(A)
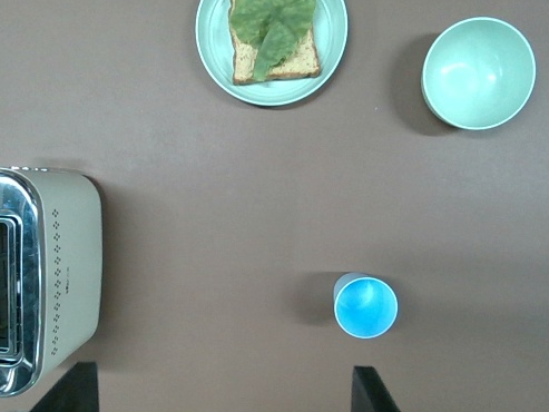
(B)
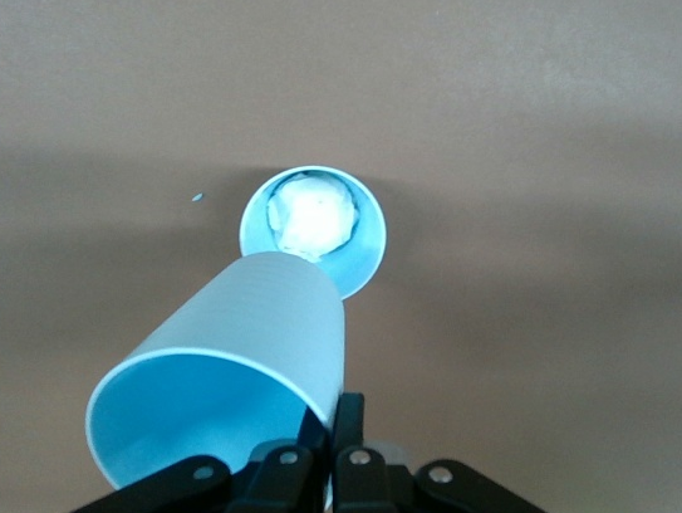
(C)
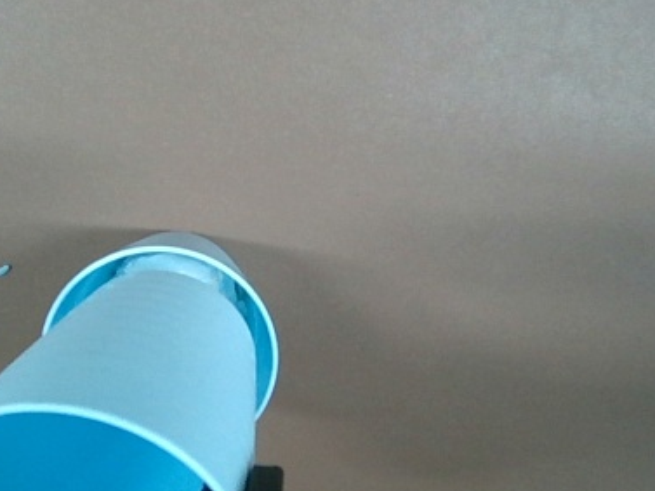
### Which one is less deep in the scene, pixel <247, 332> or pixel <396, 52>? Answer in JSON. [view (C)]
{"answer": "pixel <247, 332>"}

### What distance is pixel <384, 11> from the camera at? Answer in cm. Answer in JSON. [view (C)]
{"answer_cm": 28.3}

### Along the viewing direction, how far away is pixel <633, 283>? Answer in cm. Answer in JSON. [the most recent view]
{"answer_cm": 32.6}

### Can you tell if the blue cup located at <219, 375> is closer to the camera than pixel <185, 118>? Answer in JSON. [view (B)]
{"answer": true}

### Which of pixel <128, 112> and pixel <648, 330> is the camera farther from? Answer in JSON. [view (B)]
{"answer": "pixel <648, 330>"}

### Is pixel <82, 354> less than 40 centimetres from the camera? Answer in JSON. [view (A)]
{"answer": false}

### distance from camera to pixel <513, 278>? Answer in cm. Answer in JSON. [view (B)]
{"answer_cm": 36.5}

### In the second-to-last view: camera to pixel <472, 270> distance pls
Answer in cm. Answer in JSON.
{"answer_cm": 36.1}

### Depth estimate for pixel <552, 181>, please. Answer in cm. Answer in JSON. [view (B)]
{"answer_cm": 34.5}

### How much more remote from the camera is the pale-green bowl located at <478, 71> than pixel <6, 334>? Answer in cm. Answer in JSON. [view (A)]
{"answer_cm": 14.2}

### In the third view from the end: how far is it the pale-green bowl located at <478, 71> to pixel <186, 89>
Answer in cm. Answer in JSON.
{"answer_cm": 39.2}

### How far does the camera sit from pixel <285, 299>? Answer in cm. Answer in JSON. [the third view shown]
{"answer_cm": 30.3}

